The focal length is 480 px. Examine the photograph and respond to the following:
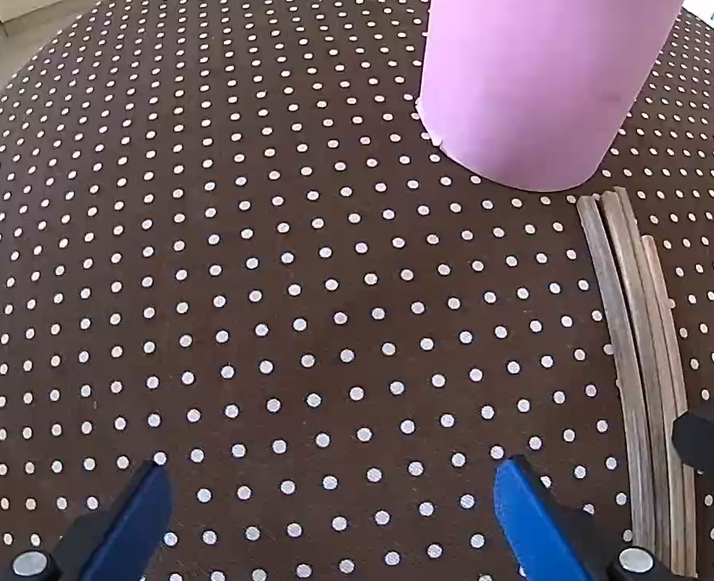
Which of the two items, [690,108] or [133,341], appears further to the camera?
[690,108]

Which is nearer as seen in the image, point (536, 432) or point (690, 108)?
point (536, 432)

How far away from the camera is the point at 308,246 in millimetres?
159

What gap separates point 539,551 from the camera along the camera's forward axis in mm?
79

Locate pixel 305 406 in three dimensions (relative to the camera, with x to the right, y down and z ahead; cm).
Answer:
(-1.5, 3.3, 13.5)

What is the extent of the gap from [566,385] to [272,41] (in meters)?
0.195

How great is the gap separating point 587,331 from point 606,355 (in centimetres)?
1.0

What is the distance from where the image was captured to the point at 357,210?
0.165 m

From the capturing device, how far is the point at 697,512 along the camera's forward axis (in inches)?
4.71

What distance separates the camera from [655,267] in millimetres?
154

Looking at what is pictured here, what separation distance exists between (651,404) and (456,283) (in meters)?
0.076

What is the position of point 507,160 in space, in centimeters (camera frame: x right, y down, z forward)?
(5.2, -4.5, 15.9)

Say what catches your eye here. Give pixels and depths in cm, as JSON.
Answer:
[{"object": "round brown dotted table", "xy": [250, 289], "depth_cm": 15.2}, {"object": "pink cup", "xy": [553, 31], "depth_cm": 10.9}]

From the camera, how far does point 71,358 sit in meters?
0.140

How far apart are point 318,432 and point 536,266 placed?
8.9 centimetres

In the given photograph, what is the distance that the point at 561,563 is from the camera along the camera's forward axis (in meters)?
0.071

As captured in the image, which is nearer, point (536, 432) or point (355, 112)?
point (536, 432)

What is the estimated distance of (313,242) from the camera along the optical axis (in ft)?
0.522
